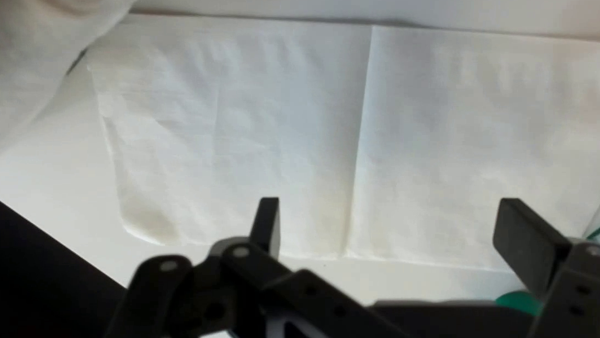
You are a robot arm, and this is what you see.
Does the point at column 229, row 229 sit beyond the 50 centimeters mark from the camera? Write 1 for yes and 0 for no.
0

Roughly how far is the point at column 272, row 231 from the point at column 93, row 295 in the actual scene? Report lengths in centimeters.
70.0 centimeters.

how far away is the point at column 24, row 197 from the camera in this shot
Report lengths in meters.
0.231 meters.

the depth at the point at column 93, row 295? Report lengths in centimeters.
70.6 centimeters.

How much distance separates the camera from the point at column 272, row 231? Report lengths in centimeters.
13.2 centimeters.

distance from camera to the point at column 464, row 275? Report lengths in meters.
0.225 meters.

